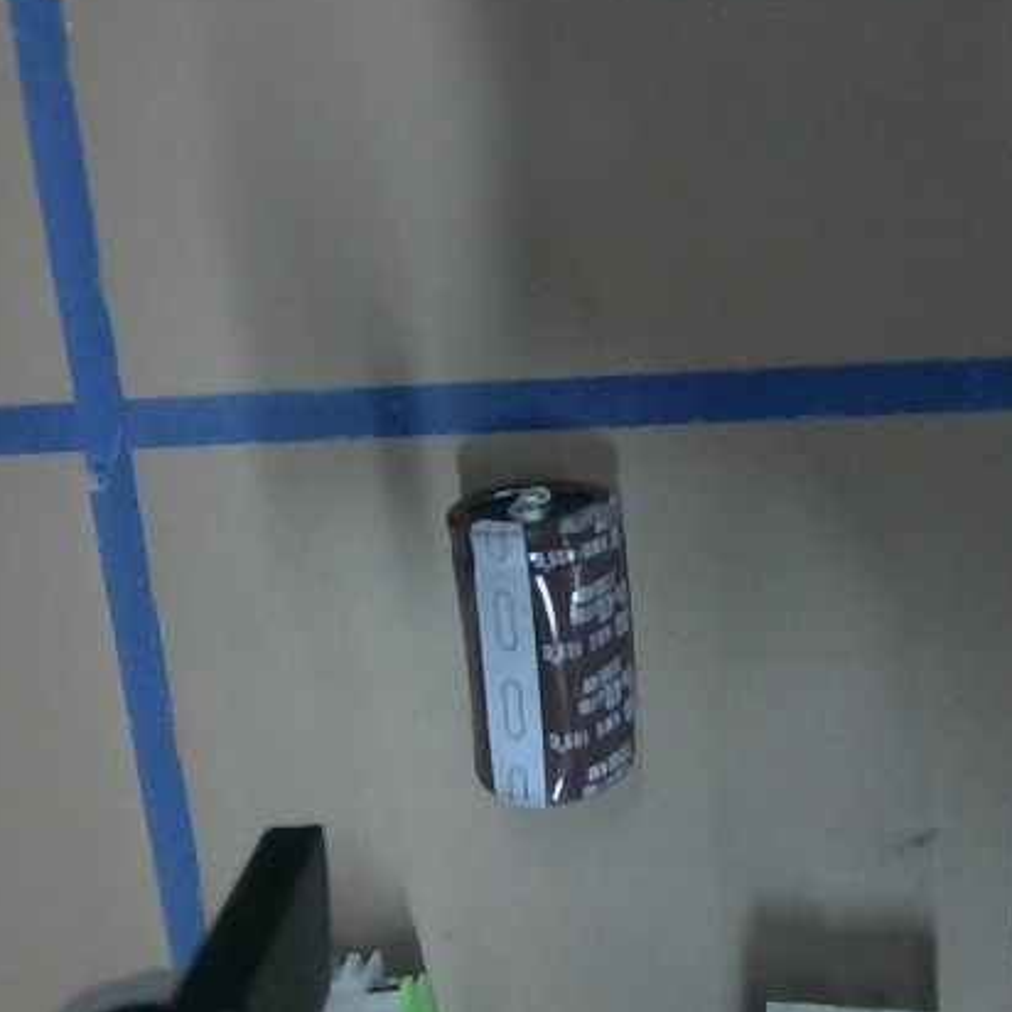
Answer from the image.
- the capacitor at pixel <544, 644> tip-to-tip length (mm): 57
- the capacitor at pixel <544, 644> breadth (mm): 29
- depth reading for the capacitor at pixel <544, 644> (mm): 188
